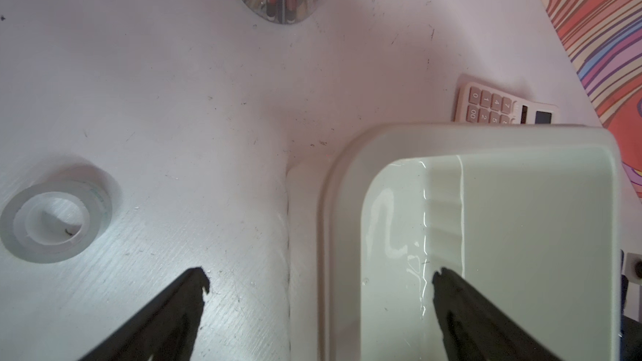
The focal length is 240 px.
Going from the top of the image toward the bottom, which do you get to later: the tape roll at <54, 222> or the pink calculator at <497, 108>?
the tape roll
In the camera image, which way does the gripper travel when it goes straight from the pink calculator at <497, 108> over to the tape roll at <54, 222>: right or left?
left
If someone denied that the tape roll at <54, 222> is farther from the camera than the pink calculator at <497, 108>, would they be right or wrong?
right
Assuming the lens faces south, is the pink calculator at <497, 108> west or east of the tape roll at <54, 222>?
west
